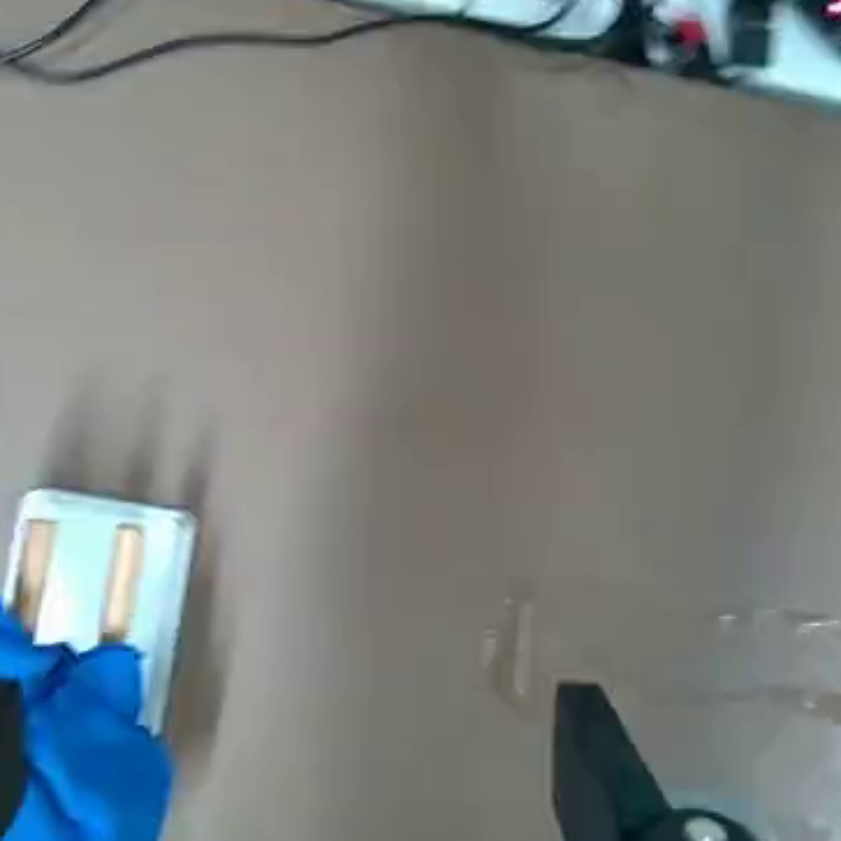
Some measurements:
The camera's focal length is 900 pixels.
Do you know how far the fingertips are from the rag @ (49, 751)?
It's 29.9 centimeters.

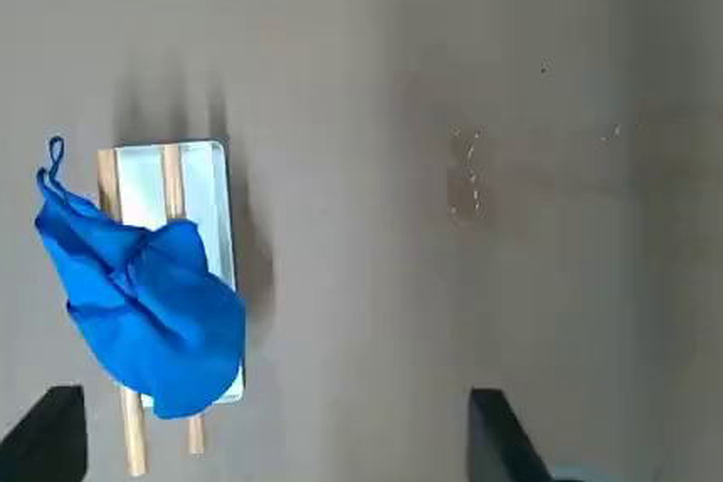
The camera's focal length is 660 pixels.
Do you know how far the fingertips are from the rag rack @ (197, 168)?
It's 44.1 centimeters.

